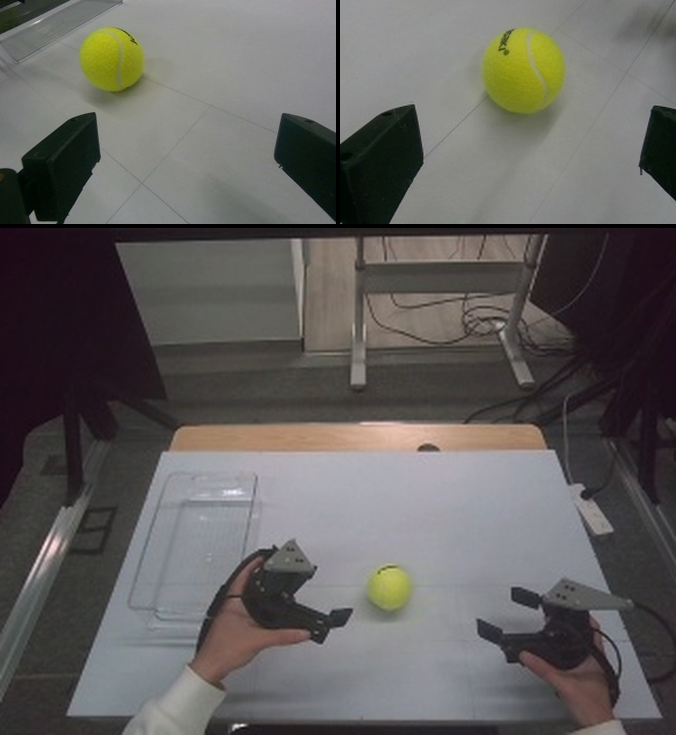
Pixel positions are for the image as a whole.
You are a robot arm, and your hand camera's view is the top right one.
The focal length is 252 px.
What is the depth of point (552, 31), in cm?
28.8
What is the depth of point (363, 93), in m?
0.207
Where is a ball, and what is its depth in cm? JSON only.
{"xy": [523, 70], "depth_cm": 17.5}
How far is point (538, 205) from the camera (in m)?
0.191
